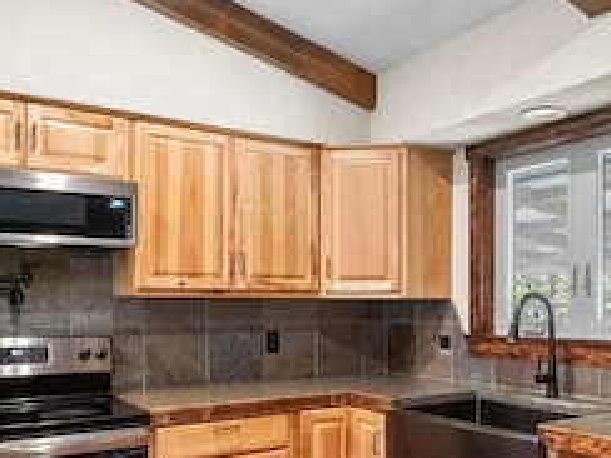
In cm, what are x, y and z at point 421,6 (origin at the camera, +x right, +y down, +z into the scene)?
(51, -91, 292)

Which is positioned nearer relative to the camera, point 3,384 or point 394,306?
point 3,384

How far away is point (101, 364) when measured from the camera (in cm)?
320

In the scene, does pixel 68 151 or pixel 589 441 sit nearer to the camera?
pixel 589 441

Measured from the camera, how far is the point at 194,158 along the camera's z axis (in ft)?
10.5

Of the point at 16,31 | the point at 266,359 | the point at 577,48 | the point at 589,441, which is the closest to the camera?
the point at 589,441

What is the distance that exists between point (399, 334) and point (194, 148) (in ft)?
4.89

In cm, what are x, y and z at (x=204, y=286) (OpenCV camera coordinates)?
(-42, 27, 317)

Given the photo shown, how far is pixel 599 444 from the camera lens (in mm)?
1894

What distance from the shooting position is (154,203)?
10.2 feet

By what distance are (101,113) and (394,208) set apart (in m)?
1.34

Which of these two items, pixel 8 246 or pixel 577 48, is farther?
pixel 8 246

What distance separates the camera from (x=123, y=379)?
3.30 m

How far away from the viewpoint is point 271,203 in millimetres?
3365

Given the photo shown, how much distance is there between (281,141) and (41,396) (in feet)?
5.08

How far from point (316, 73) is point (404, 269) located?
1039 mm

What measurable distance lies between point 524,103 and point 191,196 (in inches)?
58.4

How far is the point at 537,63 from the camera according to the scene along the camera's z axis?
102 inches

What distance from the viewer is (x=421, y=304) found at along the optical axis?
3.65m

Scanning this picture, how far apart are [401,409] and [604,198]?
1.24 metres

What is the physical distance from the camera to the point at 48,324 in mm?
3155

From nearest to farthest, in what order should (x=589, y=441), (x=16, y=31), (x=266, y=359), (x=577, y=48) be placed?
(x=589, y=441)
(x=577, y=48)
(x=16, y=31)
(x=266, y=359)

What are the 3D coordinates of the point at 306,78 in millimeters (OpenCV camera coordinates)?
(41, -713, 3484)
